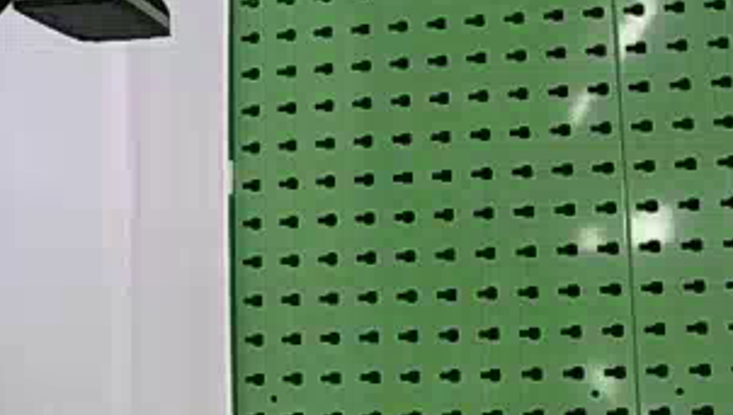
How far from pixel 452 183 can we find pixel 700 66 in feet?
1.096

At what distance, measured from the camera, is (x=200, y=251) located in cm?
61.5

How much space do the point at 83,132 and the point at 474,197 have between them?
41.5 cm

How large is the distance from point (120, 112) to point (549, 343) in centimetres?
51.8

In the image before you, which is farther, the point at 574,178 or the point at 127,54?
the point at 574,178

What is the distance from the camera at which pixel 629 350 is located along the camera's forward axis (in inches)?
23.25

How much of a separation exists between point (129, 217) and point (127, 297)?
7.2cm

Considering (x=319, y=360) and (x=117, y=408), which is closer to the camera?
(x=117, y=408)

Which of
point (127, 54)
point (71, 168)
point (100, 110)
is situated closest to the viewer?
point (71, 168)

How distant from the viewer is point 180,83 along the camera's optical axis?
59.8 centimetres

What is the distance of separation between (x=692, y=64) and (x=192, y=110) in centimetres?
59.7

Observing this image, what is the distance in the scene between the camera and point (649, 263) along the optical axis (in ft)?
1.958

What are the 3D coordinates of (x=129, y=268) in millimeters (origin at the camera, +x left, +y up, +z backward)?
(210, -55, -489)

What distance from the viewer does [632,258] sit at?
60.2 centimetres

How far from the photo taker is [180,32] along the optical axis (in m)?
0.605

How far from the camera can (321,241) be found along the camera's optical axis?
2.219ft

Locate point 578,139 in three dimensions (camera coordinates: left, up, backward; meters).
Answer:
(-0.263, 0.084, -0.628)

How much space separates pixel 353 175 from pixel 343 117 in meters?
0.077

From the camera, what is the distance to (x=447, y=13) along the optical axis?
678 mm

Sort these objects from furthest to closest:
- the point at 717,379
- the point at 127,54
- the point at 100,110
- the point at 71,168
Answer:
the point at 717,379 → the point at 127,54 → the point at 100,110 → the point at 71,168

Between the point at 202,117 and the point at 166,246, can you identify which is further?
the point at 202,117

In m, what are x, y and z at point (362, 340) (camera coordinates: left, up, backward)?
(0.003, -0.168, -0.655)

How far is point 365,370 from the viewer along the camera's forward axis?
2.127 feet
